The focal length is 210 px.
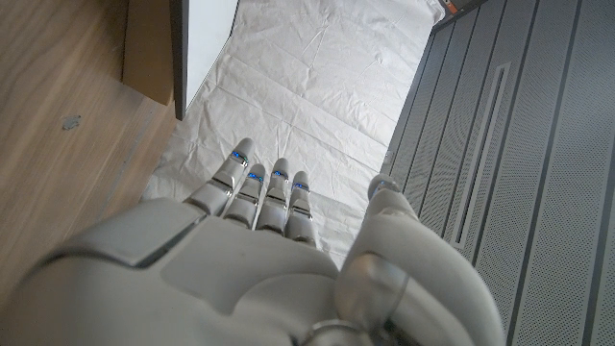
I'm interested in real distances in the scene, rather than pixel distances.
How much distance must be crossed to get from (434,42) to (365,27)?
1.762 m

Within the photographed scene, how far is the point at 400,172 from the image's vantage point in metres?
1.911

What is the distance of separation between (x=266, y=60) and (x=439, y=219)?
141.0cm

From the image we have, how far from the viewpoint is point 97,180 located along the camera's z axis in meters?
0.346

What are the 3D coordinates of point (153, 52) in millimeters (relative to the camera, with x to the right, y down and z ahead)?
(-185, -143, 262)

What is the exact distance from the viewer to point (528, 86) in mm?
1290

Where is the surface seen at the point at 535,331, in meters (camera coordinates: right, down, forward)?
(0.997, 0.607, 0.915)

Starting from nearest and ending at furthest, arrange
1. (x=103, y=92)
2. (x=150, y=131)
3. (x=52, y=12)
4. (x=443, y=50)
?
(x=52, y=12) → (x=103, y=92) → (x=150, y=131) → (x=443, y=50)

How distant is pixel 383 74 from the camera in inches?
39.97

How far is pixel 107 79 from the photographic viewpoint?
10.26 inches

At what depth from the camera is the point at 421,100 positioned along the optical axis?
202.8 cm

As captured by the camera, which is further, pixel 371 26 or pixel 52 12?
pixel 371 26

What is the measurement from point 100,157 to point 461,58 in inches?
94.79

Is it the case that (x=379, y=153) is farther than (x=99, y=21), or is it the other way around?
(x=379, y=153)

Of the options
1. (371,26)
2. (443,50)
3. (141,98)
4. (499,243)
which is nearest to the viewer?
(141,98)

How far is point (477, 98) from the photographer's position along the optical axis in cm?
155.0

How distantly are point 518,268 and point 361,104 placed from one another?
1.056m

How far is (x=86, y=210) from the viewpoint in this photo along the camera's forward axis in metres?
0.353

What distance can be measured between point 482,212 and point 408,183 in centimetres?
58.0

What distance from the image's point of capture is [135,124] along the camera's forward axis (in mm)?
394

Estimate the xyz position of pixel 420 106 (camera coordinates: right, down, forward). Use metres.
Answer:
(1.103, -0.627, 2.009)

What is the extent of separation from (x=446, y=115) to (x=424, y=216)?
2.611 ft

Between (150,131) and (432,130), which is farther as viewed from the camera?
(432,130)
